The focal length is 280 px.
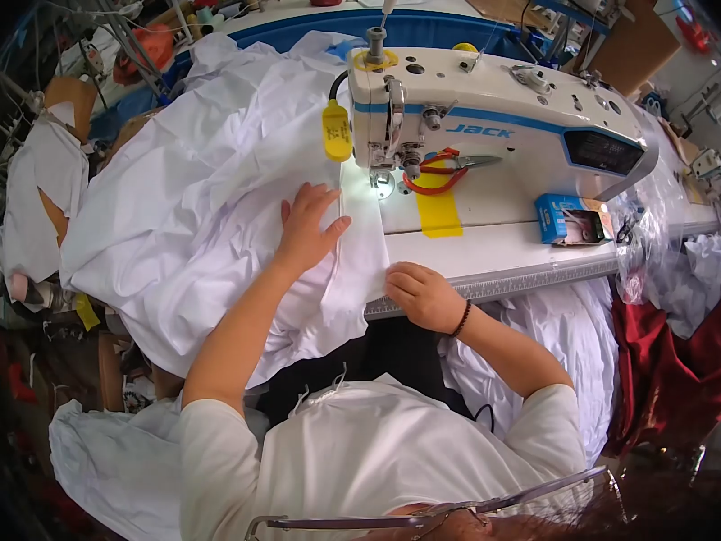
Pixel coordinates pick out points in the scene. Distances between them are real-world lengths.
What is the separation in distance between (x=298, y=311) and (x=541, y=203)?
0.432 metres

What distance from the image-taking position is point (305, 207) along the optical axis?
36.7cm

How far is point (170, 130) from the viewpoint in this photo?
463 mm

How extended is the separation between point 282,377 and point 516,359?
46.4cm

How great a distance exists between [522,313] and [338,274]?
445mm

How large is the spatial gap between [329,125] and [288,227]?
159 mm

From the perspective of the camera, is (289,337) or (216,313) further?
(289,337)

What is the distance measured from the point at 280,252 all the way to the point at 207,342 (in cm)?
15.2

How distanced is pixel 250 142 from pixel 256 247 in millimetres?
219

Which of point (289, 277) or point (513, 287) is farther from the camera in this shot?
point (513, 287)

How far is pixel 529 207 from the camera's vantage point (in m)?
0.414

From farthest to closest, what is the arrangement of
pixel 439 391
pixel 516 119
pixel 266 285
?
pixel 439 391, pixel 266 285, pixel 516 119

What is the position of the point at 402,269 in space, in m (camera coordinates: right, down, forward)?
(0.054, -0.002, 0.360)

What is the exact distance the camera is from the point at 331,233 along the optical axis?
36.5cm

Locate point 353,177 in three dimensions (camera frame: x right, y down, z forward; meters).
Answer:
(-0.011, -0.144, 0.416)

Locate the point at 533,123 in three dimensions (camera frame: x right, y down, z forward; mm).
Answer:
(182, -155, 220)

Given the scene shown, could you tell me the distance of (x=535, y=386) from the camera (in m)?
0.296

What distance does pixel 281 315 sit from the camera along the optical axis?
1.266 feet

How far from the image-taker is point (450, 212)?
1.350 feet

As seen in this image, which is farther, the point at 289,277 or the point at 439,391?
the point at 439,391

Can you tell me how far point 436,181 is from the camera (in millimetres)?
418

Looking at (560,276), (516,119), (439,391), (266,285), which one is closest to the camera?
(516,119)

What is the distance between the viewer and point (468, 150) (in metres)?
0.424
